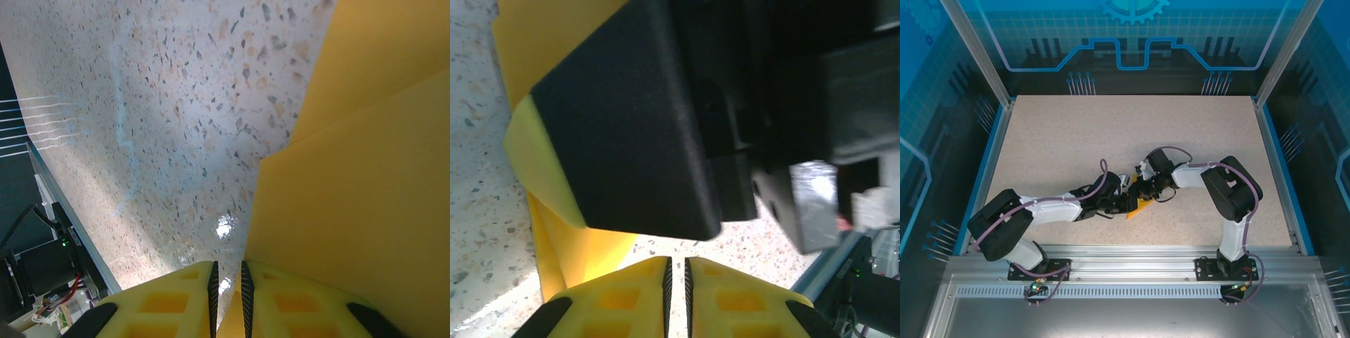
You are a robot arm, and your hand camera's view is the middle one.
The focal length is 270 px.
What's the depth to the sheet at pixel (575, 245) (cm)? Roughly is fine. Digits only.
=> 11
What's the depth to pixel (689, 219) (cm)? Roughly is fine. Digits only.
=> 7
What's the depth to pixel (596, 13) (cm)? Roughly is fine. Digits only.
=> 11
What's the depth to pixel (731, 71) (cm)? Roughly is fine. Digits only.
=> 6
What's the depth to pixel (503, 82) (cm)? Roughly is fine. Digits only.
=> 10
